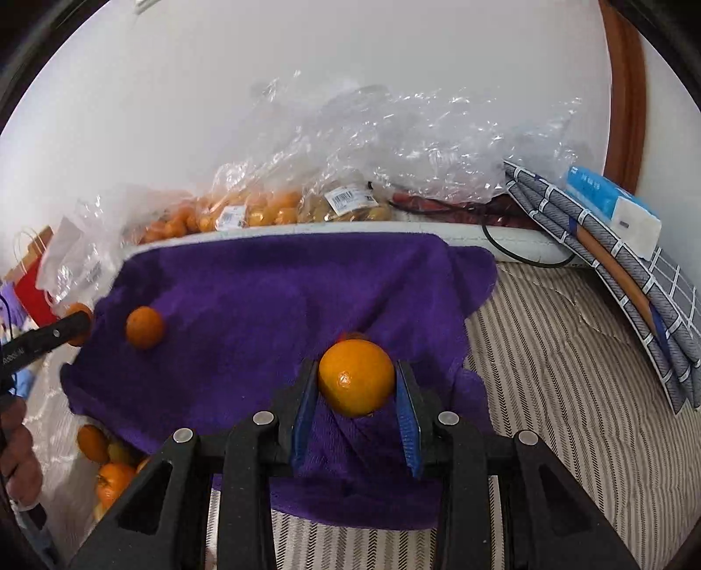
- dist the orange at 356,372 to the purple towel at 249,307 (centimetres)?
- 15.1cm
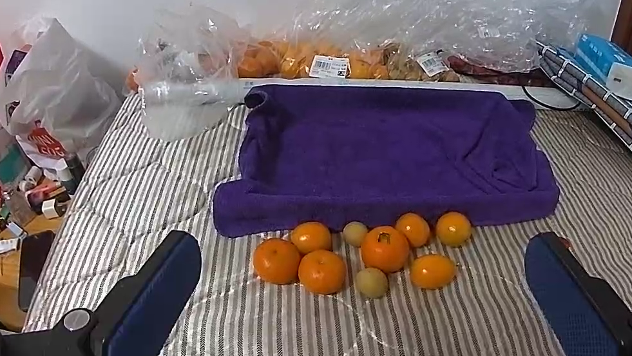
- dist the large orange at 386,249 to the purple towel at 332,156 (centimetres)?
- 16.1cm
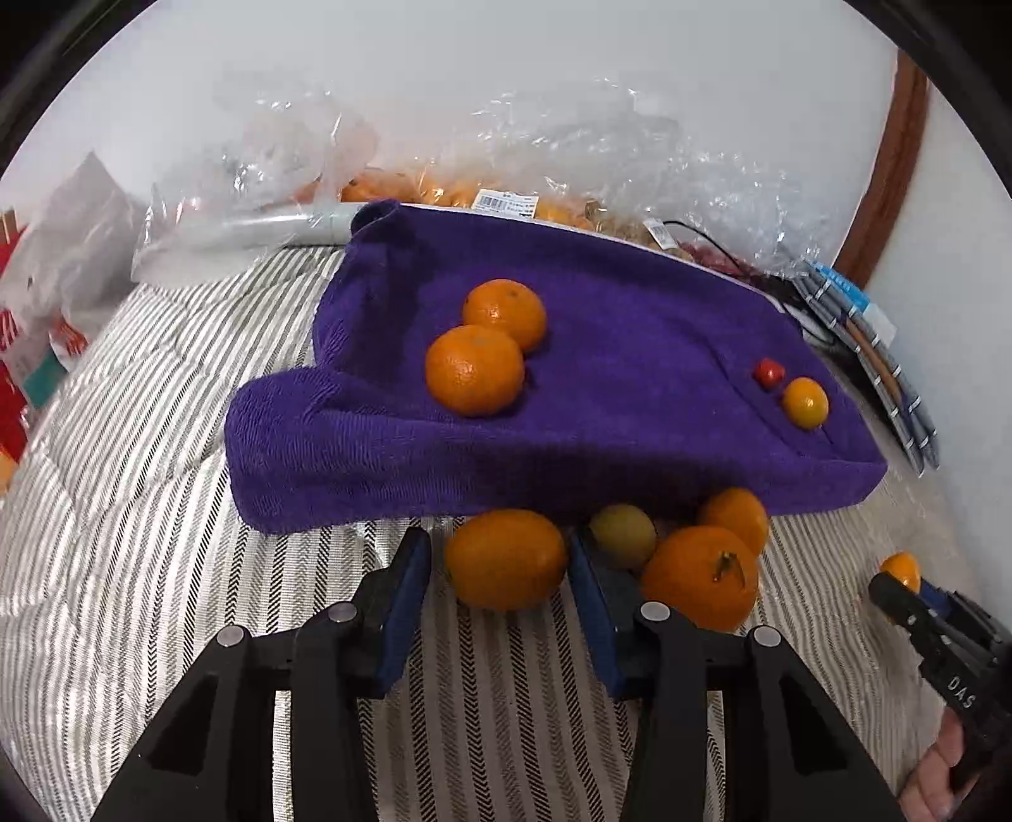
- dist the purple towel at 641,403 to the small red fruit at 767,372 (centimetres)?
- 12.1cm
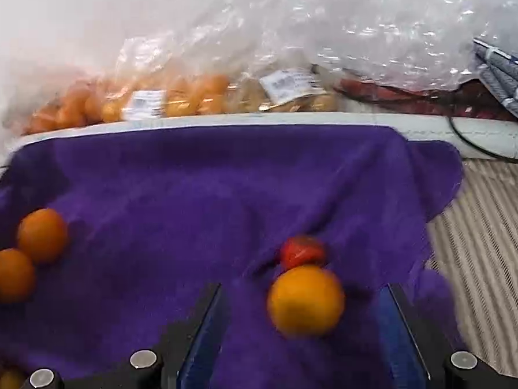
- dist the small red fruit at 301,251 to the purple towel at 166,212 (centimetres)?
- 11.6cm
